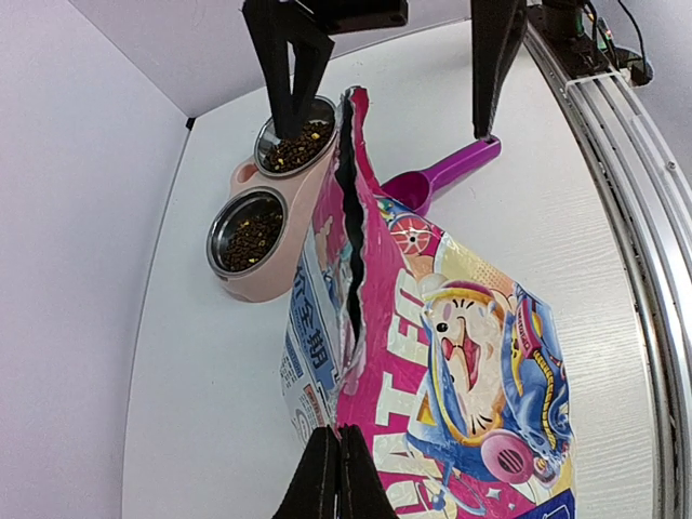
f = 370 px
distance from the pink feeder @ (260, 287) to the point at (364, 55): 18.4 inches
the point at (364, 55) depth estimate: 24.4 inches
camera depth of the pink feeder @ (260, 287): 17.9 inches
sensor-to-point at (220, 501) distance: 14.9 inches
estimated depth of the point at (124, 411): 20.5 inches
the point at (209, 401) depth (from camera): 17.7 inches
nearest to cam (the point at (319, 149)|the point at (163, 201)): the point at (319, 149)
dist the point at (170, 389) to the point at (319, 149): 16.2 inches
